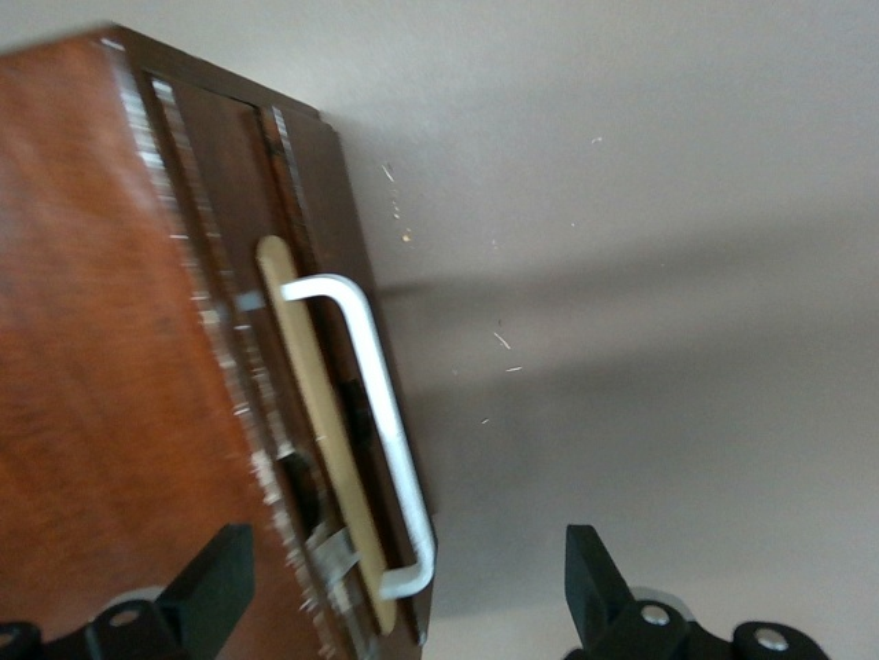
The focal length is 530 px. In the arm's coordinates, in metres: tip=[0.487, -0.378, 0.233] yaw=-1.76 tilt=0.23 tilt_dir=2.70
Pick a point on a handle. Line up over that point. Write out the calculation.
Handle: at (407, 580)
Going straight down, the gripper lands at: (447, 320)
Gap right in the picture ≈ -0.014 m
Gap up in the picture ≈ -0.082 m
Picture right, in the arm's axes = (cos(yaw), sin(yaw)) = (cos(-1.76), sin(-1.76)) = (-0.188, -0.982)
Picture up, in the arm's axes = (-sin(yaw), cos(yaw)) = (0.982, -0.188)
Move = gap right × picture right + gap up × picture up = -0.014 × (-0.188, -0.982) + (-0.082) × (0.982, -0.188) = (-0.078, 0.029) m
Target = tip + move = (0.487, -0.378) + (-0.078, 0.029) = (0.409, -0.349) m
Length of the move = √((-0.078)² + 0.029²) = 0.083 m
Already lined up (within 0.02 m)? 0.083 ≥ 0.02, so no
